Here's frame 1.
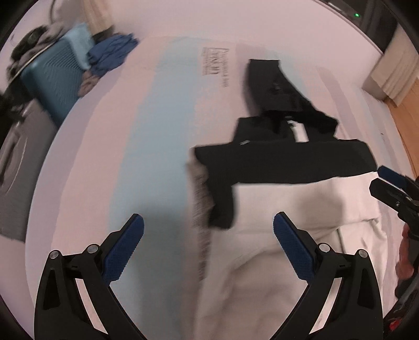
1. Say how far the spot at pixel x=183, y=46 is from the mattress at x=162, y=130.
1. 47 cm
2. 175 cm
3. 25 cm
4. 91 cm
1.
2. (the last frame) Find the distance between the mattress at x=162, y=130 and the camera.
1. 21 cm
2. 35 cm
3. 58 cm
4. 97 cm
2.
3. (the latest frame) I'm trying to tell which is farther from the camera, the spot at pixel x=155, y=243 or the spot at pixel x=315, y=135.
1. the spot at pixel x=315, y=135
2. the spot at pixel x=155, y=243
1.
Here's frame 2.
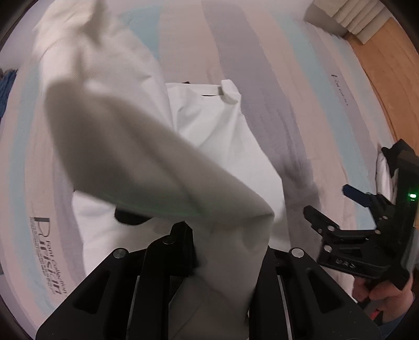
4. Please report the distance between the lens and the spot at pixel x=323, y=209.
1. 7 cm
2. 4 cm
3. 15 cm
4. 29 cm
4.
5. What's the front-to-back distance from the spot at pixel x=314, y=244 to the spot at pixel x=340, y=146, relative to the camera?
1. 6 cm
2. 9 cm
1.
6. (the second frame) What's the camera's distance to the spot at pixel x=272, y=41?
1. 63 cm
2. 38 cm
2.
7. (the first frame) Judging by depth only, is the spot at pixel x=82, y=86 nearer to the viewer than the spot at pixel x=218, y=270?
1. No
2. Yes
1.
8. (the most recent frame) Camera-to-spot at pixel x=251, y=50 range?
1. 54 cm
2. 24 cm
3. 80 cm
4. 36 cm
4.
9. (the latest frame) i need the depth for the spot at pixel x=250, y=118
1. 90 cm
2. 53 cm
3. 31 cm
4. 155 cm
3.
